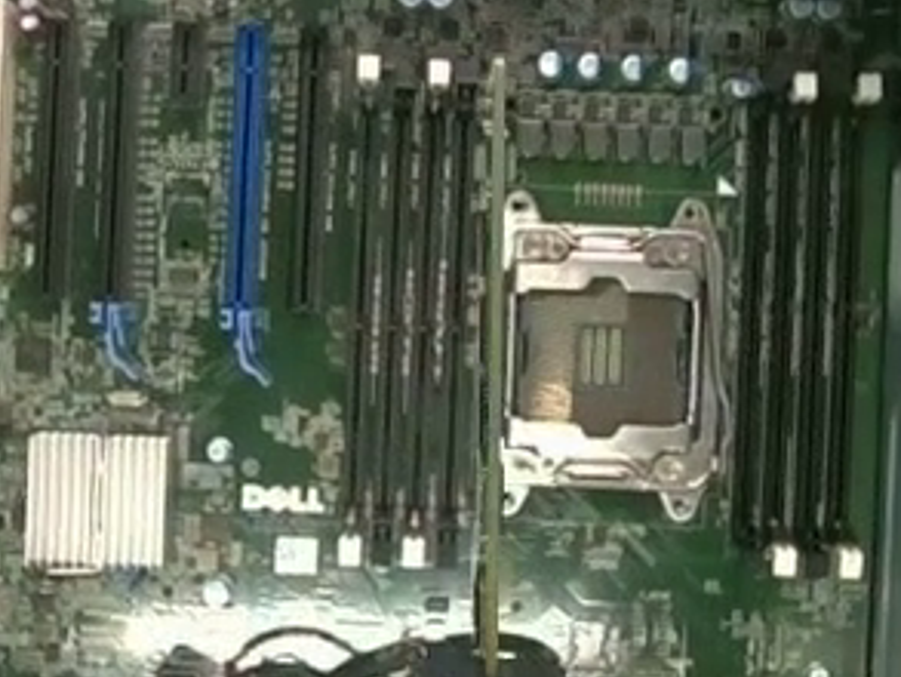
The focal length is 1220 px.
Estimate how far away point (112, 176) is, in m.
0.387
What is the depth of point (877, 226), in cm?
39.1
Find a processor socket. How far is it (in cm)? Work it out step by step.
Location: (610, 349)
Endpoints: (611, 490), (614, 225)
Span in the image = √((614 − 611)² + (490 − 225)²) = 265 px
Physical span ≈ 8.5 cm
Depth = focal length × physical span ÷ span in the image = 1220 × 8.5 ÷ 265 = 39.1 cm
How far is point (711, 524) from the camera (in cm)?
39.0
